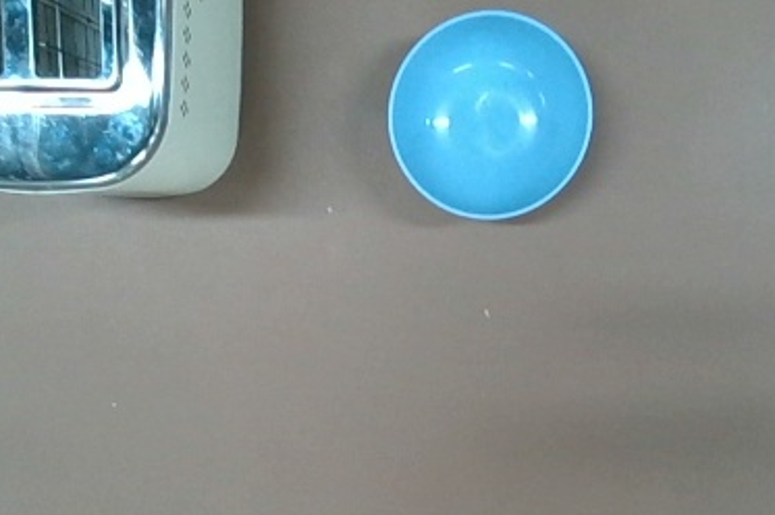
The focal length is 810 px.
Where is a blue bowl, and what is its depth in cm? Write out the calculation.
Location: (489, 125)
Edges: (417, 188), (564, 41)
Apparent span = √((564 − 417)² + (188 − 41)²) = 208 px
Actual span ≈ 13.7 cm
Distance from the camera = focal length × actual span ÷ apparent span = 810 × 13.7 ÷ 208 = 53.4 cm
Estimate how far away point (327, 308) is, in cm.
61.3
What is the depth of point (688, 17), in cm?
57.1
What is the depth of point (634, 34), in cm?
57.5
